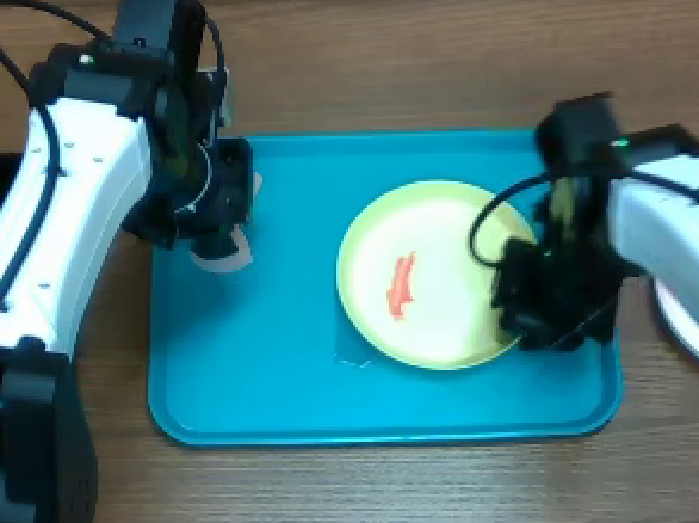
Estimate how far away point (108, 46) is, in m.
0.702
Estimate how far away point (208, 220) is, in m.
0.803
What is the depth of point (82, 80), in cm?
62.8
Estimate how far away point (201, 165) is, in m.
0.769
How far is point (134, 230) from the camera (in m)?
0.815
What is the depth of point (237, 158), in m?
0.807
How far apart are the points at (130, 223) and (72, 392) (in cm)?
32.4
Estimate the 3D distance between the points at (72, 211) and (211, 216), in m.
0.243
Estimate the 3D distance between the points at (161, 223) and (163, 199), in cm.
4.9
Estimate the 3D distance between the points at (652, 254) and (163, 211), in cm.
34.4
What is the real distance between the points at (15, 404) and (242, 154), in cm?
36.3
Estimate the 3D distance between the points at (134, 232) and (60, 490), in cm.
34.1
